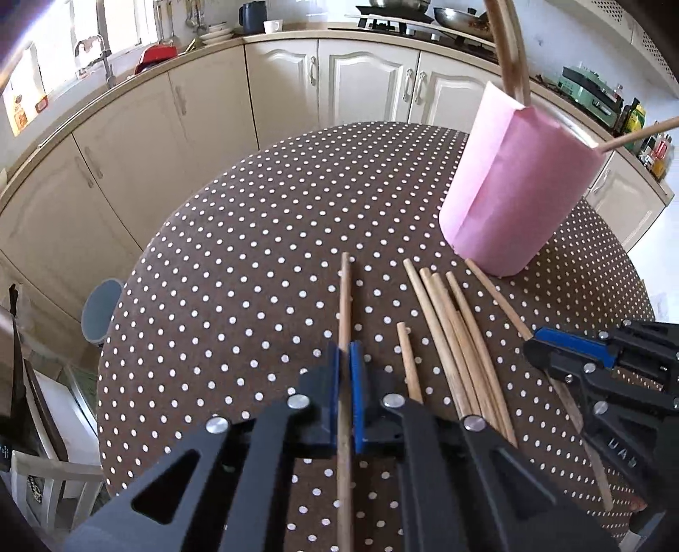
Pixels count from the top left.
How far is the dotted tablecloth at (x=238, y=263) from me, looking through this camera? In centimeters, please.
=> 18 cm
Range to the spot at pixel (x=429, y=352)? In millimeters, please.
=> 153 mm
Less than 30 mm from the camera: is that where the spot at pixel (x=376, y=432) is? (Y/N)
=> N
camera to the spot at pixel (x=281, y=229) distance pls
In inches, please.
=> 8 in
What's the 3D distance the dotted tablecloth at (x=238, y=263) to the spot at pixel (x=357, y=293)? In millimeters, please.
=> 88 mm
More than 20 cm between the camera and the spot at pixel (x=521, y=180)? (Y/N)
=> N
